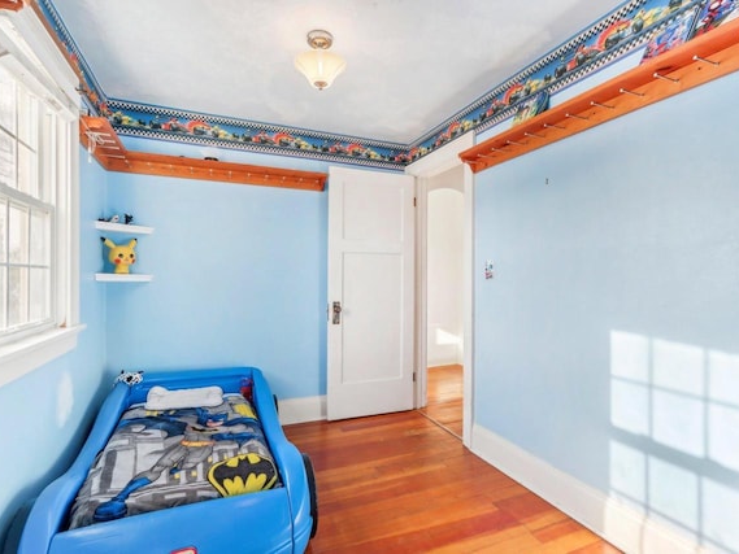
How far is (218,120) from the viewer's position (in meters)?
3.14

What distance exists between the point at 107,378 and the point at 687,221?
3580 mm

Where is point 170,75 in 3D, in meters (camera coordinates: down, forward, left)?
(-1.27, 2.48, 1.25)

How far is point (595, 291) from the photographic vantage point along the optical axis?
1934 mm

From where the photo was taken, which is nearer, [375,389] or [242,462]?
[242,462]

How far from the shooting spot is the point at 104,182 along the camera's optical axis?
9.12 ft

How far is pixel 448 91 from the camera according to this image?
2635 millimetres

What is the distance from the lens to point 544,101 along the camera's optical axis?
2237 millimetres

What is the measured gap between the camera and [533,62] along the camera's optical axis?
2.27 m

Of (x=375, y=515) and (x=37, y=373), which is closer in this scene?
(x=37, y=373)

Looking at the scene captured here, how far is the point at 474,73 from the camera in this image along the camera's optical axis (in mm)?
2394

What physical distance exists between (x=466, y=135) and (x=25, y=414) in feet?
9.61

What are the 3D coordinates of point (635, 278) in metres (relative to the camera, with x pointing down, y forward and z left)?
(0.01, 1.74, -1.22)

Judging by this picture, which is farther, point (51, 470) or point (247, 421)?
point (247, 421)

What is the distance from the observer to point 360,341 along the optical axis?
3458mm

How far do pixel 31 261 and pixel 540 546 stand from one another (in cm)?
258

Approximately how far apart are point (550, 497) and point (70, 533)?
7.26 feet

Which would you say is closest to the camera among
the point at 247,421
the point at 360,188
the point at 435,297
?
the point at 247,421

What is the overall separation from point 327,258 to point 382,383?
1.24 metres

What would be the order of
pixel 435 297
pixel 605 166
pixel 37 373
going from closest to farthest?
1. pixel 37 373
2. pixel 605 166
3. pixel 435 297

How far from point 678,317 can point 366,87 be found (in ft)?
7.12

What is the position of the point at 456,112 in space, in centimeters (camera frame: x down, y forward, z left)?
(-127, 298, -68)

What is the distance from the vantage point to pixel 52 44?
1.55 m
